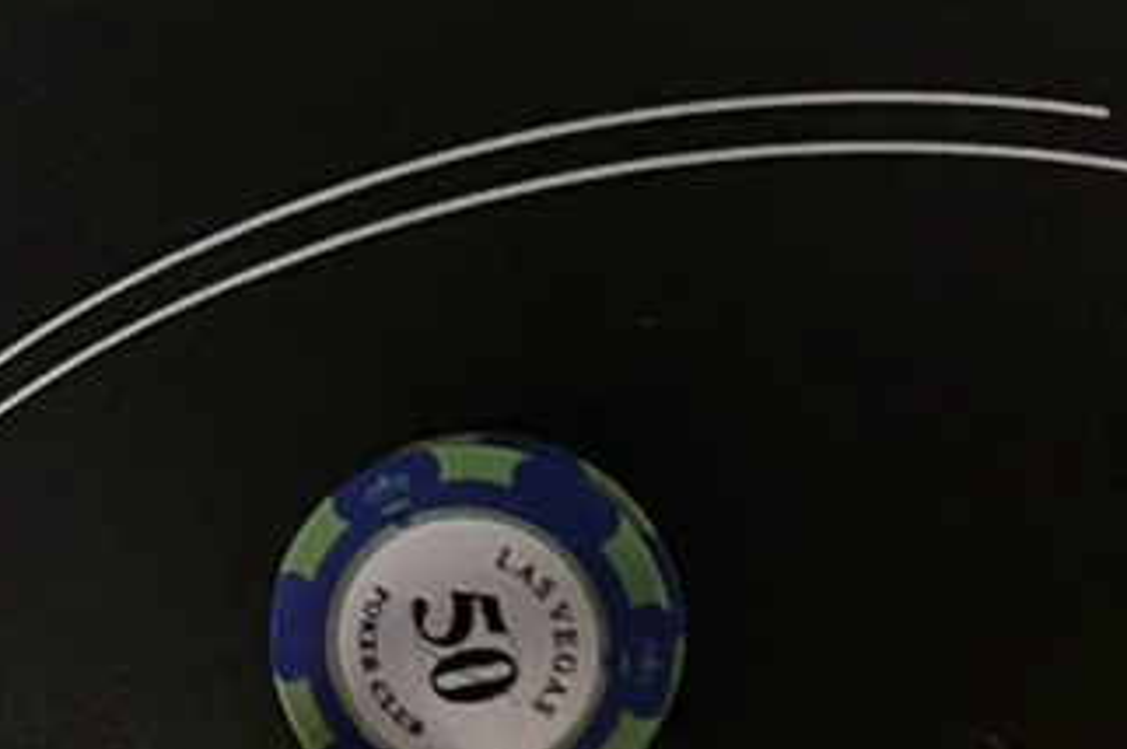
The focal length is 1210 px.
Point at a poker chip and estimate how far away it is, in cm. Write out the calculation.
Position in the image: (481, 610)
Endpoints: (310, 521), (645, 745)
Apparent size = √((645 - 310)² + (745 - 521)²) = 403 px
Actual size ≈ 3.9 cm
Distance = focal length × actual size / apparent size = 1210 × 3.9 / 403 = 11.7 cm
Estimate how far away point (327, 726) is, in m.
0.111
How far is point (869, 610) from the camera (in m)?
0.125
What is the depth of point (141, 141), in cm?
14.1
